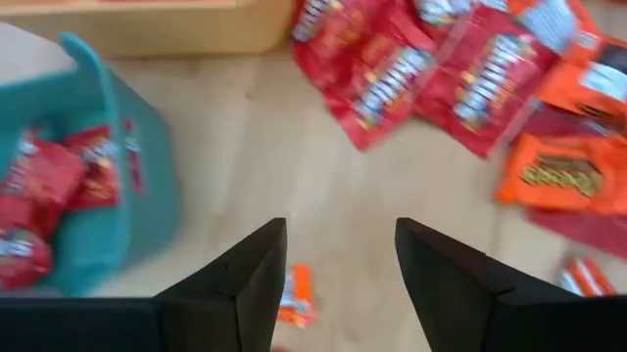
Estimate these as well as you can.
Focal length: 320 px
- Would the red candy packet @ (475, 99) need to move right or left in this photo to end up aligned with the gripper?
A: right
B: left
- B: left
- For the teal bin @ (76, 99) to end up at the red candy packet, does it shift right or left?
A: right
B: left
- A: right
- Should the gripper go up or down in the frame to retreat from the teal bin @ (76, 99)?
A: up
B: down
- B: down
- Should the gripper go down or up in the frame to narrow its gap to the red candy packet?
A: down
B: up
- B: up
